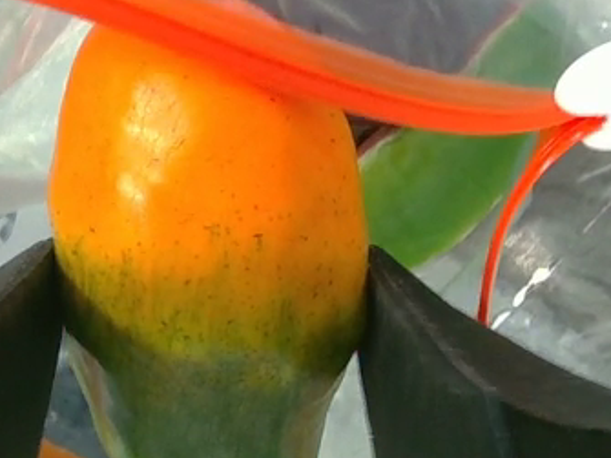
what depth is the green-orange mango @ (205, 267) at
Give it in mm. Reply in plain English. The green-orange mango @ (205, 267) sits 113 mm from the camera.
How far back from the lens is the surface at (506, 431) in mm? Reply in plain English. Along the camera's viewing axis, the surface at (506, 431) is 70 mm out.
please estimate depth for the surface at (104, 48)
Give it in mm. Reply in plain English. The scene depth at the surface at (104, 48) is 112 mm.
What's the spatial distance between the surface at (104, 48) and the green-orange mango @ (205, 267) in mm? Reply in plain English. The segment joining the surface at (104, 48) and the green-orange mango @ (205, 267) has a length of 39 mm.
What is the depth value of the surface at (234, 427) in mm? Reply in plain English. The estimated depth of the surface at (234, 427) from the camera is 128 mm.
Depth reading at the surface at (447, 112) in mm? Reply in plain English. The camera is separated from the surface at (447, 112) by 111 mm.
Distance of the surface at (106, 218) from the lens in mm? Reply in plain English. From the lens, the surface at (106, 218) is about 114 mm away.
Estimate depth: the surface at (498, 395). Give it in mm. Reply in plain English. The distance between the lens and the surface at (498, 395) is 76 mm.
